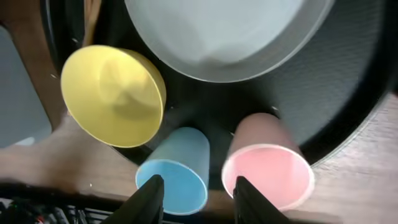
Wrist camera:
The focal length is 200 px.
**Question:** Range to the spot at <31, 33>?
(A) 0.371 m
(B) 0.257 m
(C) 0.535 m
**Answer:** (B)

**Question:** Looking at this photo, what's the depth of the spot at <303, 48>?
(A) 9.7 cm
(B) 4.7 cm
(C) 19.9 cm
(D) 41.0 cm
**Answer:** (C)

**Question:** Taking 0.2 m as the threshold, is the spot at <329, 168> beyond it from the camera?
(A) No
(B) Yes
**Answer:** (B)

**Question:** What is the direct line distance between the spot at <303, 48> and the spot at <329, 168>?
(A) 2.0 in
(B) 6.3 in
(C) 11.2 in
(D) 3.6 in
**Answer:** (B)

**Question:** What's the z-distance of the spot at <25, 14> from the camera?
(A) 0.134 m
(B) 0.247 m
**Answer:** (B)

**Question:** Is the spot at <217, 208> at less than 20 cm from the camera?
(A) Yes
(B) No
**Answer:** (B)

